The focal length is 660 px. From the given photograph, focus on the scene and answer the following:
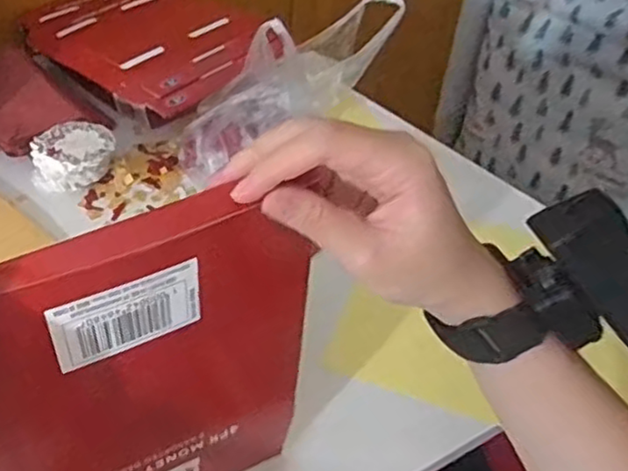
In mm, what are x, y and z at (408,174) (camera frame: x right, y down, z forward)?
(33, -23, 285)

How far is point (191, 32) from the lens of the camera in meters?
0.79

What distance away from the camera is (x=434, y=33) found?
1.55 m

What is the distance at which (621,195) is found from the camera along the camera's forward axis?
4.956ft

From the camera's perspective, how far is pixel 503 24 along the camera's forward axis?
59.90 inches

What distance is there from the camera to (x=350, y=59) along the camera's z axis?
74.5cm

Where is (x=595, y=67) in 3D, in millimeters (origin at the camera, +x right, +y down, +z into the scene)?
(488, -298, 1438)

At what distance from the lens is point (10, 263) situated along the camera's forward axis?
0.24 metres

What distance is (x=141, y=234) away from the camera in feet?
0.88

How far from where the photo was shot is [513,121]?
1.57m

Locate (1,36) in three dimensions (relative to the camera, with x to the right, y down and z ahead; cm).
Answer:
(-42.3, -27.1, 84.5)

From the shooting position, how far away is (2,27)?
84.3 cm

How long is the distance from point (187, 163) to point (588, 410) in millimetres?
465
